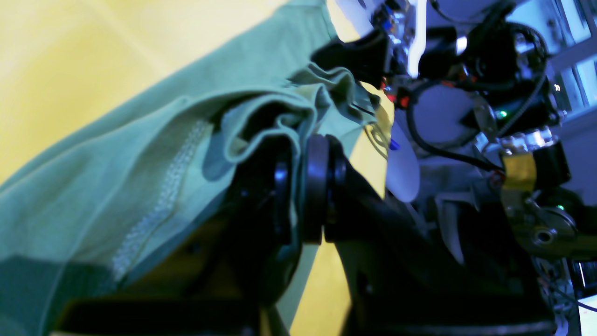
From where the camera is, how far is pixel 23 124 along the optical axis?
0.307ft

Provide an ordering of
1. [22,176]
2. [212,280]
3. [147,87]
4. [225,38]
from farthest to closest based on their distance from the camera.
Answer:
[225,38], [147,87], [22,176], [212,280]

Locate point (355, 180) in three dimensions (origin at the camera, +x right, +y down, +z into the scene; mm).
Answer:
(19, 4, 93)

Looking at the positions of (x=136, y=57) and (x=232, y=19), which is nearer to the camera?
(x=136, y=57)

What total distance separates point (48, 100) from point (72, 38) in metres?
0.034

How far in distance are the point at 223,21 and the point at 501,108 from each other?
0.952 feet

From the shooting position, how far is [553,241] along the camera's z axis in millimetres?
270

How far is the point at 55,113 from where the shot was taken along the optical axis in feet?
0.334

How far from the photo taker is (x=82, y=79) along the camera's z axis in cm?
11.3

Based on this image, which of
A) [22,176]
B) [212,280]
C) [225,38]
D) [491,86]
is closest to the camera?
[212,280]

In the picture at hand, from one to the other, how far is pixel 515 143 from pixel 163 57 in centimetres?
34.4

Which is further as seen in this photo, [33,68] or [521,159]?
[521,159]

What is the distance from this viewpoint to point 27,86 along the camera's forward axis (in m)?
0.097

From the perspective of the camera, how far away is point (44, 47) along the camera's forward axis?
0.105 meters

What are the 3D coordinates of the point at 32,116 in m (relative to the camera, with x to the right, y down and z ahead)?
(-0.105, -0.021, 0.096)

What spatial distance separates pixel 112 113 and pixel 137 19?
0.063 m

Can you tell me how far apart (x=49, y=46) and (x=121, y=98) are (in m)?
0.032

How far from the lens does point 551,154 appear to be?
0.867ft

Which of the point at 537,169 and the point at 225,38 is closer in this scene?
the point at 225,38

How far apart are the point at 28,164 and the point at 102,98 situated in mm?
40

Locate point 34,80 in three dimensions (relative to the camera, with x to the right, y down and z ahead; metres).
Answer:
(-0.108, -0.036, 0.100)

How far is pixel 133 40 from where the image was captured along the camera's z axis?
0.135 m

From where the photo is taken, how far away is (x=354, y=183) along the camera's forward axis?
3.59 inches
